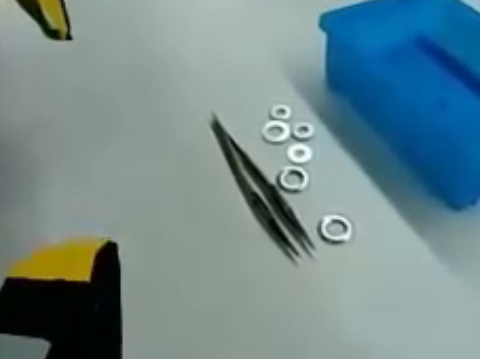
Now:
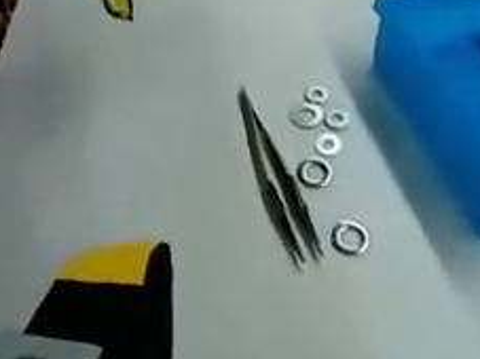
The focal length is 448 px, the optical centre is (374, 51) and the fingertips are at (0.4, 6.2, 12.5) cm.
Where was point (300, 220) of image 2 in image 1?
[287, 221]
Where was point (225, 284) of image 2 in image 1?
[229, 287]
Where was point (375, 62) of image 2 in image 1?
[328, 75]
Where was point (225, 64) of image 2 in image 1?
[191, 97]
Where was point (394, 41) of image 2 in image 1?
[342, 54]
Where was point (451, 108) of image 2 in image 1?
[404, 104]
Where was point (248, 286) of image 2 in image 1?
[248, 284]
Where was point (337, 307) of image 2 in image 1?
[332, 292]
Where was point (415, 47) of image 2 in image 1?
[363, 56]
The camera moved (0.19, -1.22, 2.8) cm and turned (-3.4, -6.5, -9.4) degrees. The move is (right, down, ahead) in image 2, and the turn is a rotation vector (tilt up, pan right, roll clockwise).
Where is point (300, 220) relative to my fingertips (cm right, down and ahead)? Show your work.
In image 1: (287, 221)
Lens distortion: significant, but it mostly cancels in the depth
With the camera's turn undone = (287, 221) rotated by (3.4, 6.5, 9.4) degrees = (316, 177)
Parallax in y = 177 - 220 = -43 px
Pixels from centre = 177 - 51 = 126 px
Depth = (focal length · move down - pixels from centre · move ahead) / parallax = (448 · (-1.22) - 126 · 2.8) / (-43) = (-546.56 - 352.8) / (-43) = -899.36 / (-43) = 20.9 cm
Right of the camera ≈ -3.7 cm
Down from the camera ≈ 8.4 cm
From the fingertips = (right, down, depth) - fingertips = (-3.7, 8.4, 20.9) - (0.4, 6.2, 12.5) = (-4.1, 2.2, 8.4) cm
Between the fingers? no
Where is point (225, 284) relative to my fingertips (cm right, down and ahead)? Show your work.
In image 1: (229, 287)
Lens distortion: significant, but it mostly cancels in the depth
With the camera's turn undone = (229, 287) rotated by (3.4, 6.5, 9.4) degrees = (254, 226)
Parallax in y = 226 - 284 = -58 px
Pixels from centre = 226 - 51 = 175 px
Depth = (focal length · move down - pixels from centre · move ahead) / parallax = (448 · (-1.22) - 175 · 2.8) / (-58) = (-546.56 - 490) / (-58) = -1036.56 / (-58) = 17.9 cm
Right of the camera ≈ -6.9 cm
Down from the camera ≈ 10.8 cm
From the fingertips = (right, down, depth) - fingertips = (-6.9, 10.8, 17.9) - (0.4, 6.2, 12.5) = (-7.3, 4.6, 5.4) cm
Between the fingers? no
